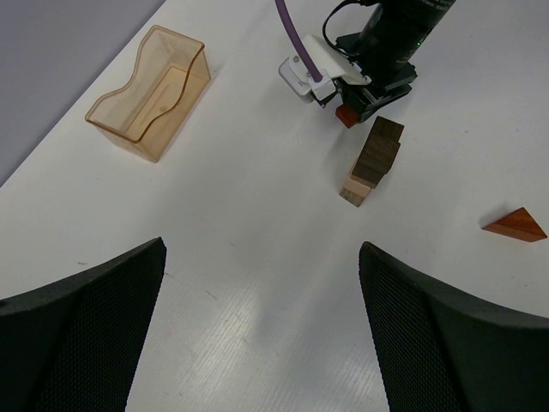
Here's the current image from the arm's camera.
- distance from camera to the spot at pixel (x=164, y=288): 0.40 m
- depth to the spot at pixel (x=222, y=292): 0.40 m
- distance camera to the spot at pixel (x=373, y=330): 0.13 m
- the spot at pixel (x=454, y=275) depth estimate: 0.40 m
- sensor-to-spot at pixel (x=374, y=390) distance: 0.36 m
- the spot at pixel (x=185, y=86) camera depth: 0.43 m
- the spot at pixel (x=452, y=336) distance from viewpoint: 0.07 m
